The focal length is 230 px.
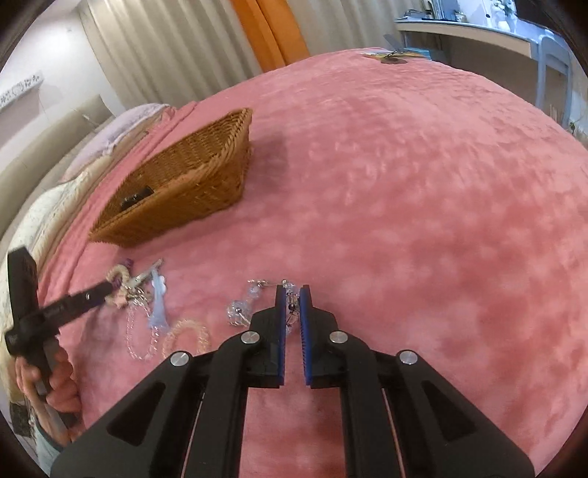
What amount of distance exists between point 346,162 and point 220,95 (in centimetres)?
113.5

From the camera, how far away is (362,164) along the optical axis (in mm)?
211

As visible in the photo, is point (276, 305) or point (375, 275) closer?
point (276, 305)

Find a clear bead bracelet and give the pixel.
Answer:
(140, 338)

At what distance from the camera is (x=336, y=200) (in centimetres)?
19.0

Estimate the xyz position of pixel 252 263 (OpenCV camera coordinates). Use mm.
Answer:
(-32, 19, 177)

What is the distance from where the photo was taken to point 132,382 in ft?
0.444

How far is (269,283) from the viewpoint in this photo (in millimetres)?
160

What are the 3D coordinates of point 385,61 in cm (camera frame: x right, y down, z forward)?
(30.8, -59.3, 53.9)

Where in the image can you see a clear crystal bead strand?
(239,311)

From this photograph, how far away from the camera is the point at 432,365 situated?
0.293 ft

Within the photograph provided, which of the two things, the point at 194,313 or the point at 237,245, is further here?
the point at 237,245

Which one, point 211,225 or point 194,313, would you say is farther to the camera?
point 211,225

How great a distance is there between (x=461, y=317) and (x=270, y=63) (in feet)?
6.775

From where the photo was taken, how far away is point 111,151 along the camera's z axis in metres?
0.700

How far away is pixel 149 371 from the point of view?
139 mm

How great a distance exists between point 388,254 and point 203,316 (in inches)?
5.68

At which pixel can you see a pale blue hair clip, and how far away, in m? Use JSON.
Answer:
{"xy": [158, 305], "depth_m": 0.182}

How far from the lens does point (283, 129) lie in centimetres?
33.0

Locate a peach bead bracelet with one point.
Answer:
(187, 331)

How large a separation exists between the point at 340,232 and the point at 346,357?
110 mm
